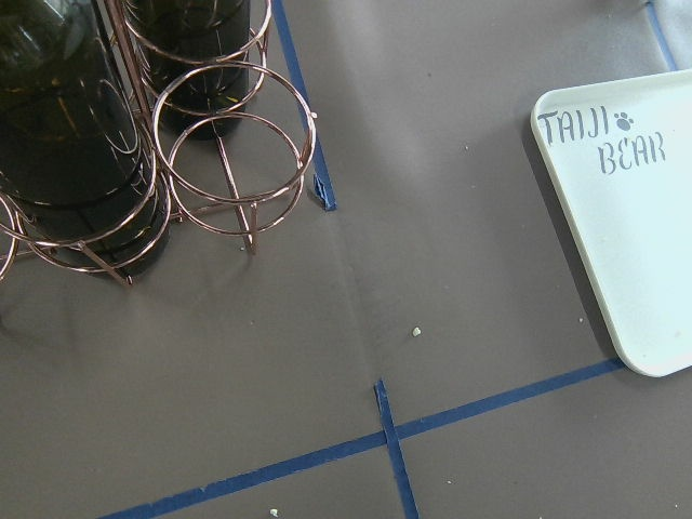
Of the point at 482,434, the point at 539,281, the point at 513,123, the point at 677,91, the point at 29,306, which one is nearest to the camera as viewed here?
the point at 29,306

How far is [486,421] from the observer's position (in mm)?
386

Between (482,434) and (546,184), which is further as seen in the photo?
(546,184)

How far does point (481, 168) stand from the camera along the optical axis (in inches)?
17.28

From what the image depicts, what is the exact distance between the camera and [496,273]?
41.8cm

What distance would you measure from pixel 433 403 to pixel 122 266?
0.24 metres

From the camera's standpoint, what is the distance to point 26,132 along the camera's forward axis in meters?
0.19

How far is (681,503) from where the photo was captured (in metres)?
0.40

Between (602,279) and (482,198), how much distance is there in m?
0.13

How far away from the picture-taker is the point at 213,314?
36.1 cm

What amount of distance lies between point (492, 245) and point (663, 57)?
0.30 metres

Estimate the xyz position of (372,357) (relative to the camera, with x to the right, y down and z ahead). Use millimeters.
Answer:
(20, 71, 378)

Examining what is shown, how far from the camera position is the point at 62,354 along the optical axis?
0.33 m

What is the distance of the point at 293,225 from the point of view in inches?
15.35

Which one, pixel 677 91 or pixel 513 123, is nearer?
pixel 513 123

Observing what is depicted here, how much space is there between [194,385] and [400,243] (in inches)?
7.42

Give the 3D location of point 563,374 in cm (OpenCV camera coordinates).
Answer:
(17.7, 9.1, 40.9)

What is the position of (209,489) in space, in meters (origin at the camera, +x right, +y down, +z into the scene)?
(-0.091, 0.150, 0.333)

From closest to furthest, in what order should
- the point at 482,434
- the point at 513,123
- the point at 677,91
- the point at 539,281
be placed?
1. the point at 482,434
2. the point at 539,281
3. the point at 513,123
4. the point at 677,91

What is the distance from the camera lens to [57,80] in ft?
0.58

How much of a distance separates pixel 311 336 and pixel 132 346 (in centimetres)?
12.4

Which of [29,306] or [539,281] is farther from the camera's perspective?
[539,281]

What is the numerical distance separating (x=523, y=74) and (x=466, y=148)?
0.10m
